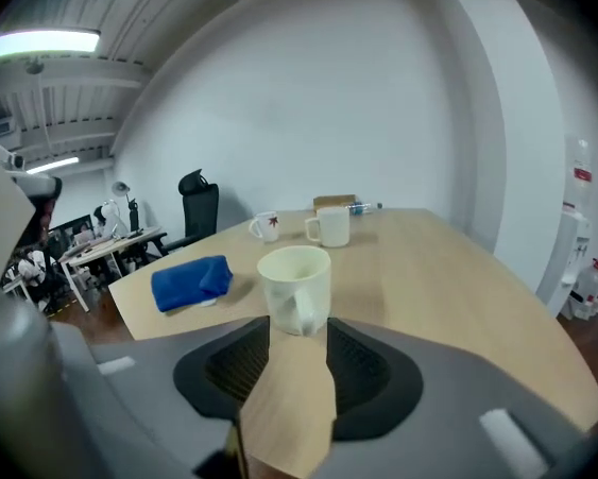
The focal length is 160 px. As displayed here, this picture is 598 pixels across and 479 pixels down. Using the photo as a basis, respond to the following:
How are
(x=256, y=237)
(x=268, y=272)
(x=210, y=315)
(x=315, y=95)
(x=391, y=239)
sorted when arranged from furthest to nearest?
(x=315, y=95) > (x=256, y=237) > (x=391, y=239) > (x=210, y=315) > (x=268, y=272)

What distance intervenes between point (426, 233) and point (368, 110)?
27.74 inches

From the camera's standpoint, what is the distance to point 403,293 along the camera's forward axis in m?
0.215

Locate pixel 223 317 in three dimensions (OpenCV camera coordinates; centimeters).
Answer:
(-11.7, 12.0, 22.0)

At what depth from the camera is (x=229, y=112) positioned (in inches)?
36.85

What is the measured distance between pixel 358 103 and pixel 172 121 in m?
1.743

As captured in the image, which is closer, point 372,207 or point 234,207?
point 372,207

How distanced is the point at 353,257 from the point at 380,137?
74.1 centimetres

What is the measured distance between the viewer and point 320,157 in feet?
2.837

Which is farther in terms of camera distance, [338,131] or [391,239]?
[338,131]

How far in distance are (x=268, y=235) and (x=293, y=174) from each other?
609 mm

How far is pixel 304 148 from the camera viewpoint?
877 millimetres

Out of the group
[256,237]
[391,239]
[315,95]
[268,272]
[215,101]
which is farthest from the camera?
[215,101]

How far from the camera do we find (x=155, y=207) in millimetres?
1776

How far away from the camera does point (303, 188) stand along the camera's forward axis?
3.192 feet

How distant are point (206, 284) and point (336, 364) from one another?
0.798 feet

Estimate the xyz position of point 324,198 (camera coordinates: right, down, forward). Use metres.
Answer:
(0.143, -0.233, 0.873)

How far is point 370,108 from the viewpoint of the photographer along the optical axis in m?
0.661

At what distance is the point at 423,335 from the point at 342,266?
197 mm

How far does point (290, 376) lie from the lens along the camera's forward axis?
0.429 ft

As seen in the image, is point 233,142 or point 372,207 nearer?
point 372,207

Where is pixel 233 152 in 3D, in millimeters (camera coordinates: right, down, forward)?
(-488, -644, 1053)

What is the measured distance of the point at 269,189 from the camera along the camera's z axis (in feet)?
3.480
